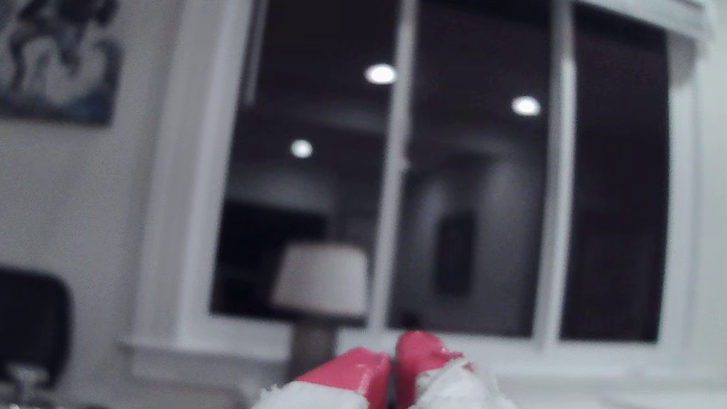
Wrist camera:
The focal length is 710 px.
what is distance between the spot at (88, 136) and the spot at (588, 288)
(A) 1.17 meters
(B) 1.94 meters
A
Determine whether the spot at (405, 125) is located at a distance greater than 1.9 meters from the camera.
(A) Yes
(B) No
B
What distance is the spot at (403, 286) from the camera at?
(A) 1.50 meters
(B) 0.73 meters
A
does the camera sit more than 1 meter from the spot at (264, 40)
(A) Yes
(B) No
A
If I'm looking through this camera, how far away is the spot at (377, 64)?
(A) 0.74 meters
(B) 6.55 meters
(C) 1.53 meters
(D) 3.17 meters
C
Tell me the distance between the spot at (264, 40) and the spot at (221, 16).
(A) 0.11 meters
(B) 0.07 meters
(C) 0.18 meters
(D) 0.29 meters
A
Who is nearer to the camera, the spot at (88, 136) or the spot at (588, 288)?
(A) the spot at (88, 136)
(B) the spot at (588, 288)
A
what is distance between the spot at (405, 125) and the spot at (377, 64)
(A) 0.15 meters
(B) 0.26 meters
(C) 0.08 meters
A
